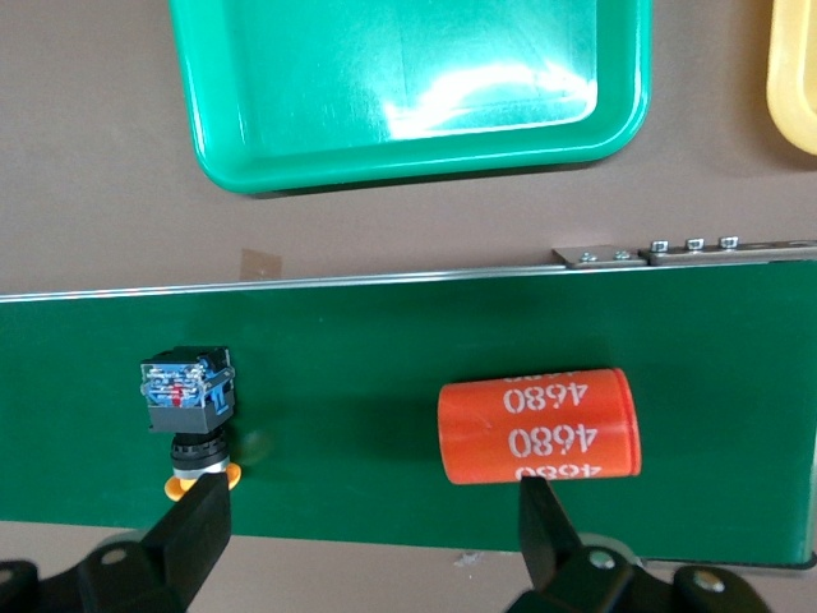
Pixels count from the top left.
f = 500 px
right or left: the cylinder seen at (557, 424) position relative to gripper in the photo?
right
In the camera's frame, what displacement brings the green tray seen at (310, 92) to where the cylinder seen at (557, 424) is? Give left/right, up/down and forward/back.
right by 12.1 cm, down by 17.7 cm, back by 8.8 cm
